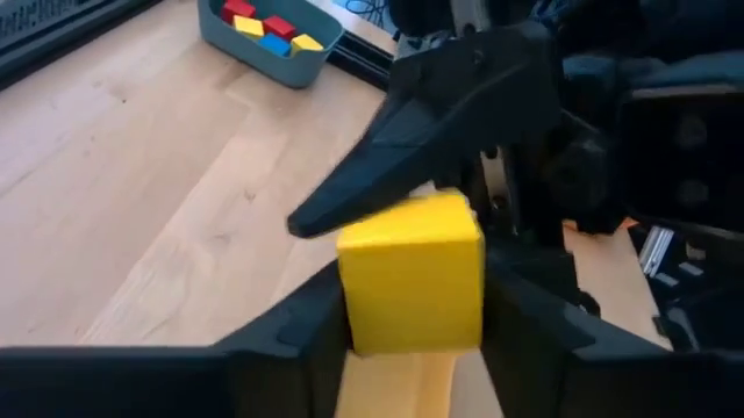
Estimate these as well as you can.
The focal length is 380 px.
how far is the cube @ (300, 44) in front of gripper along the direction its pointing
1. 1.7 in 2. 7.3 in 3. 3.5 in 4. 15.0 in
4

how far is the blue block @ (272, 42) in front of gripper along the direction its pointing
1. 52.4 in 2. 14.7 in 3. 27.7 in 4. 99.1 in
2

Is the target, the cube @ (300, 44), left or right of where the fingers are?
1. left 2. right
1

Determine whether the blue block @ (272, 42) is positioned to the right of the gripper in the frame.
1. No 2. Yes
1

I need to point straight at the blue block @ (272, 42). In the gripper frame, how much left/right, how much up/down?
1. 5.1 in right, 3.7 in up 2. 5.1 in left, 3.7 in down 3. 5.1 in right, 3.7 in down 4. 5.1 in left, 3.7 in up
4

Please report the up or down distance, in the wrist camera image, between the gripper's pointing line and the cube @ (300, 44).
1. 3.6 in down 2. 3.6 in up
2

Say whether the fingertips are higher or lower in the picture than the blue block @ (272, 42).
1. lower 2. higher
1

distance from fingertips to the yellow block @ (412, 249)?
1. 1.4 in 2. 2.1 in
1

